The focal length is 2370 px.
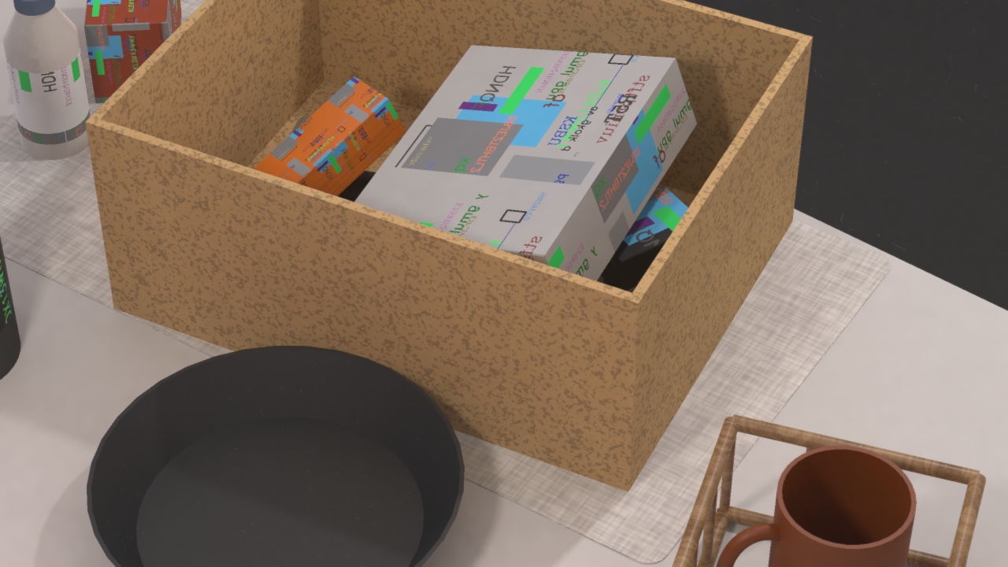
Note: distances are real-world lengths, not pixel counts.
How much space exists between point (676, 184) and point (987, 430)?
0.315m

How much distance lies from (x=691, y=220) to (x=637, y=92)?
145 millimetres

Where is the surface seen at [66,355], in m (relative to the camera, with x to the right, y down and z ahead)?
(-0.305, 0.050, 1.653)

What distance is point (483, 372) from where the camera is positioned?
154.7cm

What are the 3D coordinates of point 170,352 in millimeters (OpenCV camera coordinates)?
(-233, 48, 1655)

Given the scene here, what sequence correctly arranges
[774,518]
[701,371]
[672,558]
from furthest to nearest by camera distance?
1. [701,371]
2. [672,558]
3. [774,518]

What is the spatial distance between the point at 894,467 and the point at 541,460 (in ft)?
0.853

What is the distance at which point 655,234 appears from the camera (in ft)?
5.358

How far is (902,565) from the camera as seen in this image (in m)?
1.416

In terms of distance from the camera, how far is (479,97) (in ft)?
5.454

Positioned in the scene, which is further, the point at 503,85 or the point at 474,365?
the point at 503,85

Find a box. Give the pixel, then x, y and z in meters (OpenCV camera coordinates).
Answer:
(539, 152), at (0.024, -0.088, 1.592)

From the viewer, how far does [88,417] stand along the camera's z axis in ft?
5.278

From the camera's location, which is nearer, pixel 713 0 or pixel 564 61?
pixel 564 61

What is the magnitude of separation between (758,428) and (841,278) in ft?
0.887

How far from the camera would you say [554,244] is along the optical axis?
1516 millimetres

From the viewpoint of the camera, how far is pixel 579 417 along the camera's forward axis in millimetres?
1532

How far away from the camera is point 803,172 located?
10.129 ft
